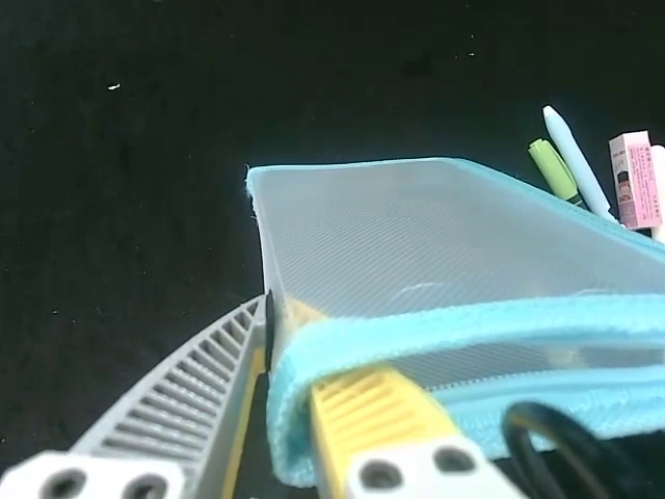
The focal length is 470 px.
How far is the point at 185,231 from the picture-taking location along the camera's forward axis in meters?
0.296

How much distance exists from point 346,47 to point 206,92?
94mm

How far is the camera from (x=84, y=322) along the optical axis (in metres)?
0.291

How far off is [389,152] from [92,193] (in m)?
0.188

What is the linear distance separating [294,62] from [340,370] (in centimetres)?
25.3

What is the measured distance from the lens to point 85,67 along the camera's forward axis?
1.000ft

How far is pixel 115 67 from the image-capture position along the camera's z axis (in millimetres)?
304

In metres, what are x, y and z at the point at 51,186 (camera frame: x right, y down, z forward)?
(-0.170, -0.035, 0.299)

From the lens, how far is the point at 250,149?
29.9 centimetres

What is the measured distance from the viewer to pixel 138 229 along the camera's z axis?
29.6 cm

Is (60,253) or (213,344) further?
(60,253)

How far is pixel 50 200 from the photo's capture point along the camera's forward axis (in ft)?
0.978

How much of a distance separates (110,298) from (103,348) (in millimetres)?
30

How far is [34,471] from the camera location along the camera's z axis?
69mm

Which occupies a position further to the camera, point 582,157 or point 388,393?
point 582,157

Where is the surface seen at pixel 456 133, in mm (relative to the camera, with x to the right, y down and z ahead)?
(85, -69, 299)
